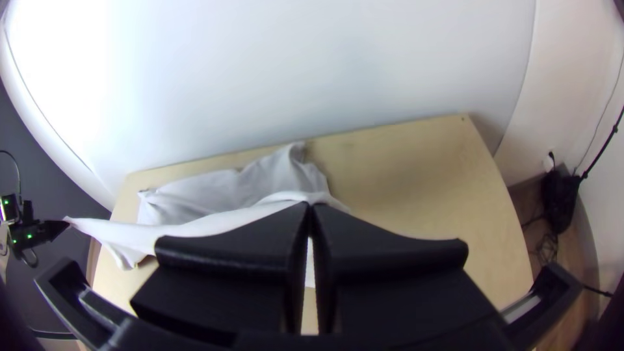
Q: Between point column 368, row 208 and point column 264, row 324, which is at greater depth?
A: Point column 368, row 208
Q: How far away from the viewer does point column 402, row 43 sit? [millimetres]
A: 392 millimetres
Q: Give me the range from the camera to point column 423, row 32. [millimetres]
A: 367 millimetres
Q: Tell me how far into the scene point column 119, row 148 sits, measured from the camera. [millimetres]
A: 605 millimetres
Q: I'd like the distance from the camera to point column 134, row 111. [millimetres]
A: 495 millimetres
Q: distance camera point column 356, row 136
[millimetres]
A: 506 millimetres
